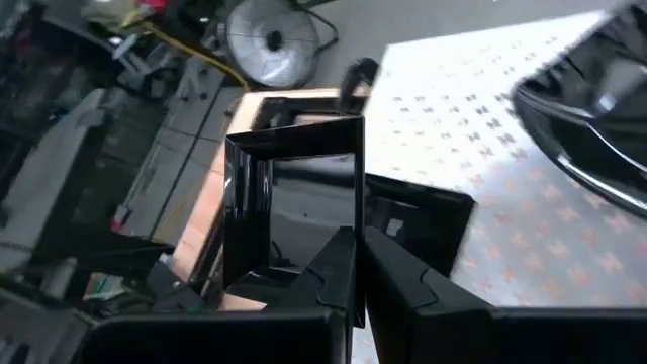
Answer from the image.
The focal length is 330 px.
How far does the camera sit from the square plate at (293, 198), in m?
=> 0.132 m
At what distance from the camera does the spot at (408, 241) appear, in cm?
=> 15.4 cm
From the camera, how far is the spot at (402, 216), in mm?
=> 158 mm
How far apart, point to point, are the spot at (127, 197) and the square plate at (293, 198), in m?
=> 3.693 m
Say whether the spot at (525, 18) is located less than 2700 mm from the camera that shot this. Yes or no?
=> yes
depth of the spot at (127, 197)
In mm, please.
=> 3234 mm
